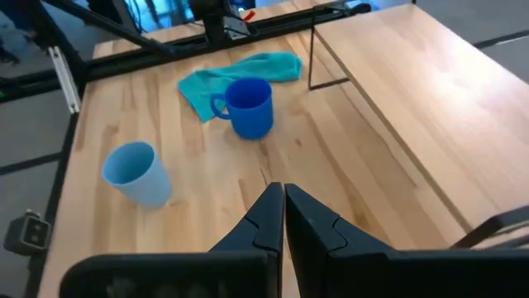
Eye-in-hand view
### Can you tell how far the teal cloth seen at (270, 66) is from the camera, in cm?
The camera is 61.6 cm from the teal cloth seen at (270, 66).

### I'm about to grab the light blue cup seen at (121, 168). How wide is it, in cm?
That'd be about 7.5 cm.

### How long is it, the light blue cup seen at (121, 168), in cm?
11.3 cm.

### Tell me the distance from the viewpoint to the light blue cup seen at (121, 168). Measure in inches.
I'd say 16.5 in.

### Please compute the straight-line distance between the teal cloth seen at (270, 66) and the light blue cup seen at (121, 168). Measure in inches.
Somewhere around 14.9 in.

